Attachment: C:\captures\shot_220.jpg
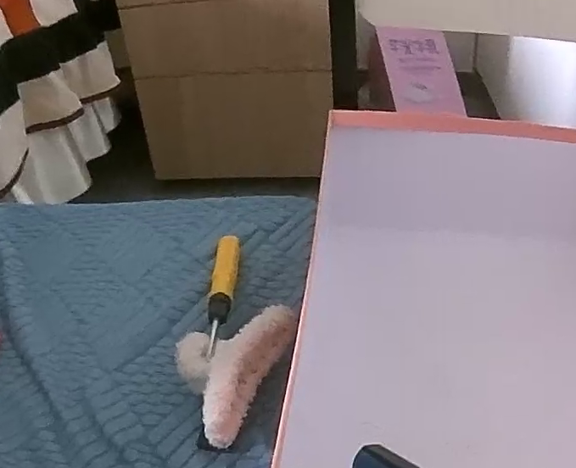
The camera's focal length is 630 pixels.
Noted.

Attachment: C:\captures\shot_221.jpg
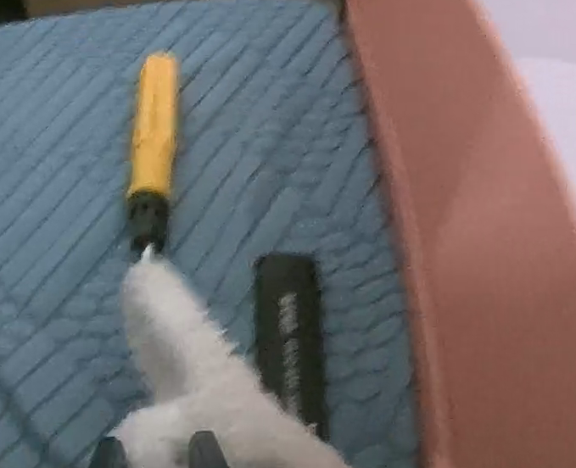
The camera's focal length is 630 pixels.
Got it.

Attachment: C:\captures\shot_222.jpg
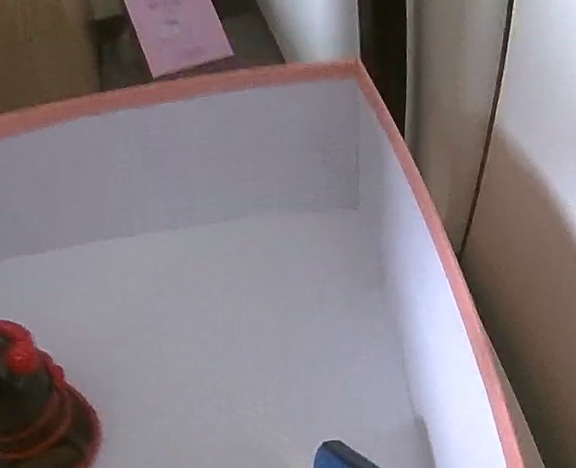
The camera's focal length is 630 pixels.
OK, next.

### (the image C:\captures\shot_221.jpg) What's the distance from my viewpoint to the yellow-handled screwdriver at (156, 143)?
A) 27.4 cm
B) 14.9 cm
A)

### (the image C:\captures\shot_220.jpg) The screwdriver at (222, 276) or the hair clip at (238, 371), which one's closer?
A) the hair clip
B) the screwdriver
A)

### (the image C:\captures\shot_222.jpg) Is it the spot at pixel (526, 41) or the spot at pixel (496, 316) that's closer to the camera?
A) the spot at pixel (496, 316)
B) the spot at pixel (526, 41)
B)

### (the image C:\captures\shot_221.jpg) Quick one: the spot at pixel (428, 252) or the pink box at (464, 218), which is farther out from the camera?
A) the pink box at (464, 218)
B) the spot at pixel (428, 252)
B)

